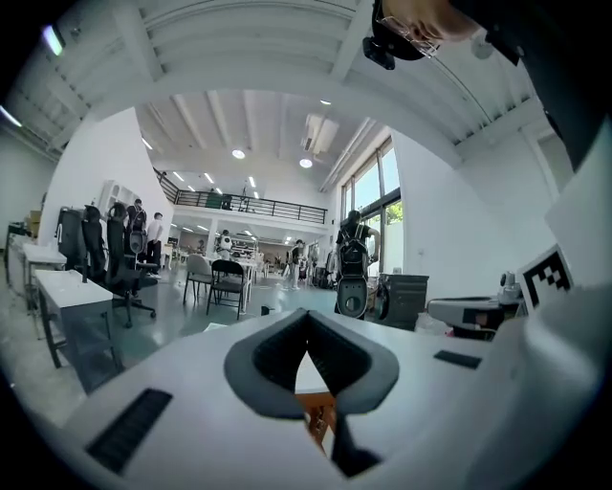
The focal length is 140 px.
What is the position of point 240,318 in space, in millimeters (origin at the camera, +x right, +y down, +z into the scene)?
(-880, 1024, 1722)

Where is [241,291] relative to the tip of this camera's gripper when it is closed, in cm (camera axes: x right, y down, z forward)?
(-88.2, 61.3, 170.5)

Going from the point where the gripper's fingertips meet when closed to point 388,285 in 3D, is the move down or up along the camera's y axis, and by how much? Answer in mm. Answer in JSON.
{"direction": "down", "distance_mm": 451}

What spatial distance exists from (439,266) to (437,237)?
1.380 feet

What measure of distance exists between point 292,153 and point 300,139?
36.57 inches

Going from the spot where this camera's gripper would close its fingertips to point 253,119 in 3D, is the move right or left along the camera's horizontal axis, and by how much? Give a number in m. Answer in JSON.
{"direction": "left", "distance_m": 1.886}

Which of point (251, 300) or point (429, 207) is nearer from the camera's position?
point (429, 207)

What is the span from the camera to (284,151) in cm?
568.1

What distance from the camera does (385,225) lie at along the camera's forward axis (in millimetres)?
3354

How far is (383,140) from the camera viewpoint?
3480mm

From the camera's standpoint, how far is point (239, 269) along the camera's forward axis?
1.76m

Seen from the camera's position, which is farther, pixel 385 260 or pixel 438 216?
pixel 385 260

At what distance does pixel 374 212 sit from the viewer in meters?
3.80

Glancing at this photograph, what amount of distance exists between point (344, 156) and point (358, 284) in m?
4.88

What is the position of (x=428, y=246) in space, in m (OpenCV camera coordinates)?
(1.889, 0.060, 1.822)

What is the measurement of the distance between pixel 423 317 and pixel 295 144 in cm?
644.9

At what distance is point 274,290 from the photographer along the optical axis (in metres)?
3.76

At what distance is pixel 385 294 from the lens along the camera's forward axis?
1.55m

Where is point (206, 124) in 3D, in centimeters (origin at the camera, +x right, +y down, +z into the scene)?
(-397.4, -470.2, 410.4)

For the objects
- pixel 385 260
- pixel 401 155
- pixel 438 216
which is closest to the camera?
pixel 438 216

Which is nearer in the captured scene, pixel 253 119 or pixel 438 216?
pixel 438 216

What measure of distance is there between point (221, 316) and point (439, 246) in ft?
10.47

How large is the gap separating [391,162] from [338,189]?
2916 millimetres

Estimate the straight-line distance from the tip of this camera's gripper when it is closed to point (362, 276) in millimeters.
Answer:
1519

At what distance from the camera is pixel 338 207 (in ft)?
19.39

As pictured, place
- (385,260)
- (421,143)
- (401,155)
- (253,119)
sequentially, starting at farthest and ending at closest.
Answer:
1. (253,119)
2. (385,260)
3. (401,155)
4. (421,143)

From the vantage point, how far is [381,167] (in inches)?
141.66
